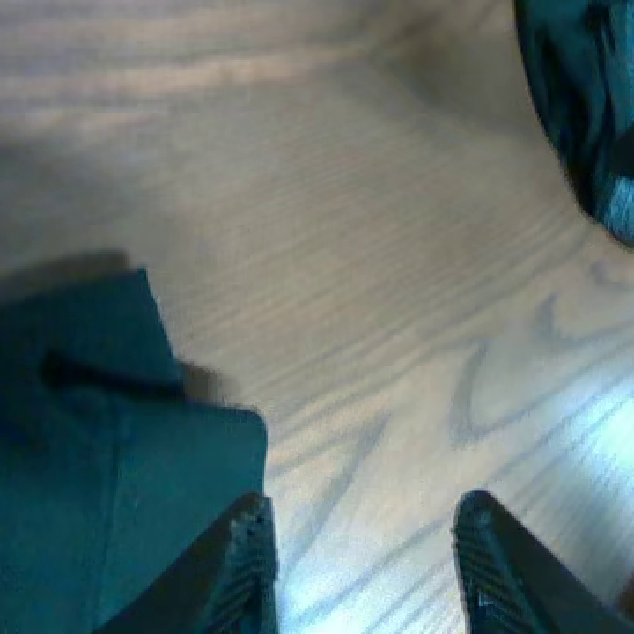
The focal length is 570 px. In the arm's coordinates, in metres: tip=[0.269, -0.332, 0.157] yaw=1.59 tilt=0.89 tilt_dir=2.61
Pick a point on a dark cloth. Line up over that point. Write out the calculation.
Dark cloth: at (20, 472)
Going straight down, the gripper lands at: (154, 492)
Offset right in the picture ≈ -0.045 m
Offset up in the picture ≈ 0.007 m
Picture right, in the arm's axes = (cos(yaw), sin(yaw)) = (cos(1.59), sin(1.59)) = (-0.019, 1.000)
Picture up, in the arm's axes = (-sin(yaw), cos(yaw)) = (-1.000, -0.019)
Move = offset right * picture right + offset up * picture up = -0.045 * (-0.019, 1.000) + 0.007 * (-1.000, -0.019) = (-0.006, -0.045) m
New position = tip + move = (0.269, -0.332) + (-0.006, -0.045) = (0.263, -0.377) m
Distance to move = sqrt((-0.006)^2 + (-0.045)^2) = 0.045 m
Lined up already (within 0.02 m)? 0.045 >= 0.02, so no
